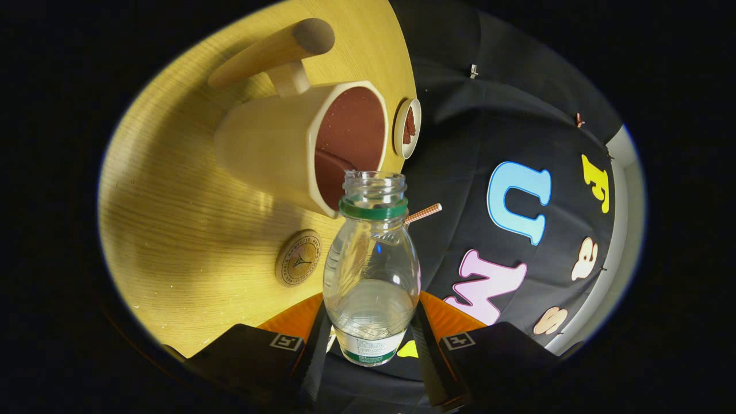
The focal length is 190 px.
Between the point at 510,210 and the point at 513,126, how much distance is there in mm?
433

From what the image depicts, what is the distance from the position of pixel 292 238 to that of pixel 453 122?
2.460ft

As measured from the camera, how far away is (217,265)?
4.58 inches

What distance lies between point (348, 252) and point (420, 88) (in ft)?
2.965

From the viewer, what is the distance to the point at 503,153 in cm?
56.0

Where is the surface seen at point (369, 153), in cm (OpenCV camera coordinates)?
(-0.3, -4.8, 12.3)

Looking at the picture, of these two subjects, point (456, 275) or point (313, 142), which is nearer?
point (313, 142)

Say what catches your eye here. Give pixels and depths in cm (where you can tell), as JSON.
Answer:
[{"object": "round light-wood table", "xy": [172, 195]}, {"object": "thin checked stick", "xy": [424, 213]}, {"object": "clear glass bottle", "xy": [371, 270]}, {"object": "cream cup", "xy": [276, 144], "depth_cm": 6.1}, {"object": "long wooden handle", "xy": [270, 54]}, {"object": "small white dish", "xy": [407, 127]}]

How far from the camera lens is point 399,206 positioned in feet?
0.288

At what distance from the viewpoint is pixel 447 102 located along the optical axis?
2.051 ft

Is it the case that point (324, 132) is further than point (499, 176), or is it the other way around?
point (499, 176)

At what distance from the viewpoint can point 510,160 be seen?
0.550 m

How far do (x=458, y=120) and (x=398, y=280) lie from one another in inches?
31.24

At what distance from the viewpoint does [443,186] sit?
61.5 cm

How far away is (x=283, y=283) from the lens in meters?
0.210

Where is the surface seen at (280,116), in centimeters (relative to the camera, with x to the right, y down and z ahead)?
(-3.6, -4.4, 5.8)

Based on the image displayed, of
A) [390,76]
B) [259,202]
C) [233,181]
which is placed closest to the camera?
[233,181]

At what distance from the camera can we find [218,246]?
0.382 ft
